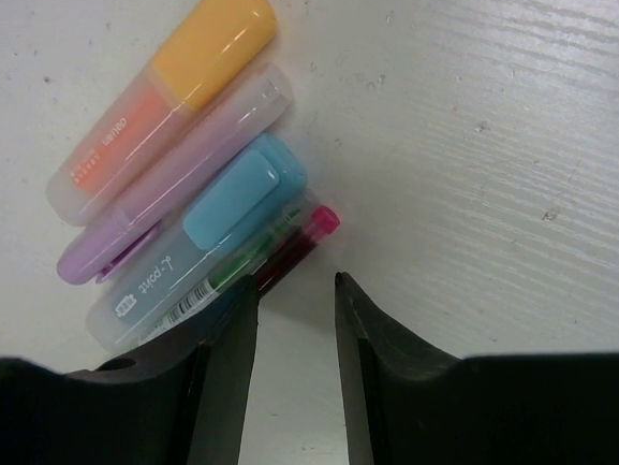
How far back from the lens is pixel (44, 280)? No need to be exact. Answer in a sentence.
Relative to the camera, pixel (44, 280) sits at a depth of 196 millimetres.
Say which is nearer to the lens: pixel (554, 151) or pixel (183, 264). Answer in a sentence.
Looking at pixel (554, 151) and pixel (183, 264), the camera sits closer to pixel (554, 151).
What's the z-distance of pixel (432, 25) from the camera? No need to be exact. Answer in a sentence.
The distance between the lens and pixel (432, 25) is 125 millimetres.
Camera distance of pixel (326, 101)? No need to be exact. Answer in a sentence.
Pixel (326, 101) has a depth from the camera of 140 millimetres.
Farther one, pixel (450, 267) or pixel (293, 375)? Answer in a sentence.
Measured from the camera, the farther of pixel (450, 267) and pixel (293, 375) is pixel (293, 375).
